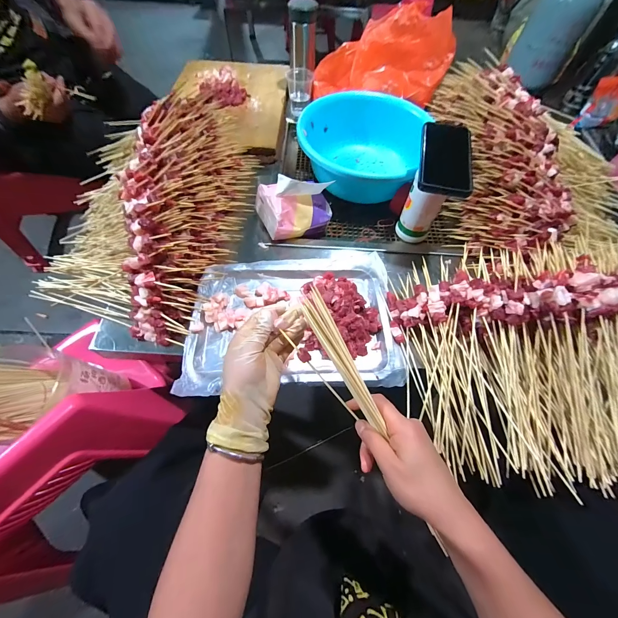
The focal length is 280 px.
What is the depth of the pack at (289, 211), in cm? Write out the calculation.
Edge pixels: (255, 210), (331, 210)
Physical size ≈ 13.9 cm
Size in the image = 331 − 255 = 76 px
Depth = focal length × physical size / size in the image = 280 × 13.9 / 76 = 51.2 cm
